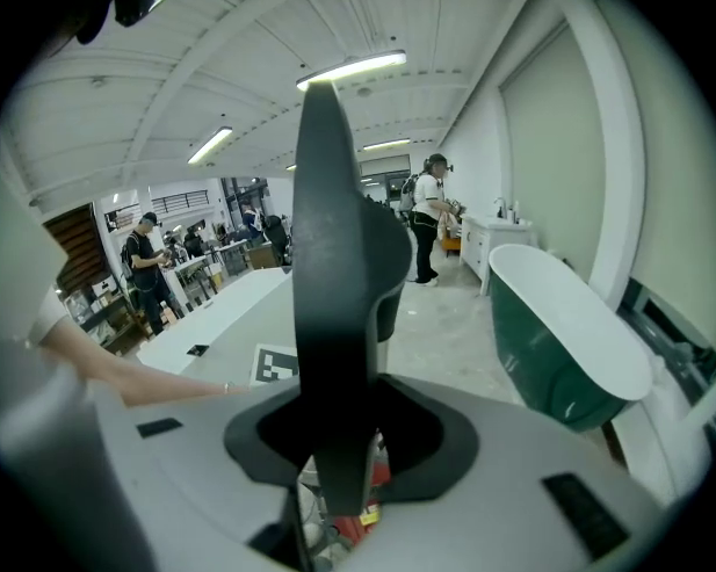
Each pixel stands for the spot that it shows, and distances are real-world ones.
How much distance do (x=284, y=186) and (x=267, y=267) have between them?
11.933 ft

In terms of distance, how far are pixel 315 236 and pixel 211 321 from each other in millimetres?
1348

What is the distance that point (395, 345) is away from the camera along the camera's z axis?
135.1cm

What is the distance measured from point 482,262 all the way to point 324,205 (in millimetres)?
2154

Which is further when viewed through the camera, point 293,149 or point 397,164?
point 397,164

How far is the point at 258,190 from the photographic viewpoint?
4.79m

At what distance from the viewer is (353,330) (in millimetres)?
67

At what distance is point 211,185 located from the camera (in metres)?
4.52

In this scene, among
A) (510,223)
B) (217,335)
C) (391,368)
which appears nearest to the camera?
(217,335)

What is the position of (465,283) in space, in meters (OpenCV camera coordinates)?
(1.358, -0.029, 2.009)

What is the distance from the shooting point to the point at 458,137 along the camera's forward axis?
8.883 feet

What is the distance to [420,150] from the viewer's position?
4265 mm

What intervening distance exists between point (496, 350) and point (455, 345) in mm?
317

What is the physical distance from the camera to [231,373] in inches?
31.34

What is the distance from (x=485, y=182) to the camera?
210.3cm

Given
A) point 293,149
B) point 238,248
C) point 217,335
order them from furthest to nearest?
point 238,248
point 293,149
point 217,335

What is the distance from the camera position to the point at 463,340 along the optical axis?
1246 mm

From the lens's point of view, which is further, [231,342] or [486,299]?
[486,299]

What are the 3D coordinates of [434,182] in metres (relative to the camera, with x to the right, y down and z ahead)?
(0.784, -1.055, 1.559)

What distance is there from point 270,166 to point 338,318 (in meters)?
6.02

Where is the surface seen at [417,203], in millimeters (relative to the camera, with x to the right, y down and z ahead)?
(627, -871, 1702)

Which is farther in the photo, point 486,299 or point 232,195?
point 232,195

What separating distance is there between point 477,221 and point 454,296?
889mm
